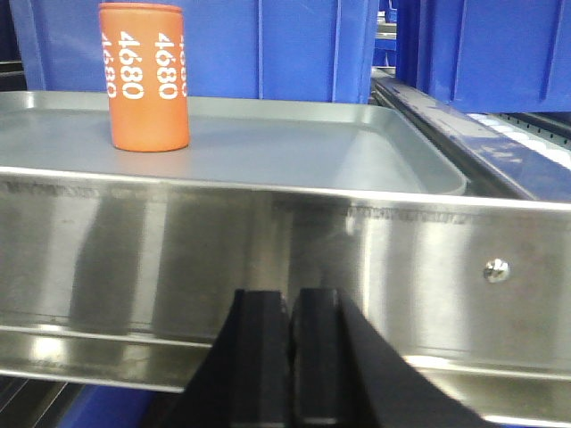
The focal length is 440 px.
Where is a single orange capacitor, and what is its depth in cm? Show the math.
Position in the image: (145, 76)
Endpoints: (106, 79), (186, 74)
Apparent span = √((186 - 106)² + (79 - 74)²) = 80 px
Actual span ≈ 4.5 cm
Depth = focal length × actual span / apparent span = 440 × 4.5 / 80 = 24.8 cm
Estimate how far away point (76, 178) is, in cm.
16.9
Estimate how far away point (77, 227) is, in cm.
17.9
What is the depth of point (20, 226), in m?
0.18
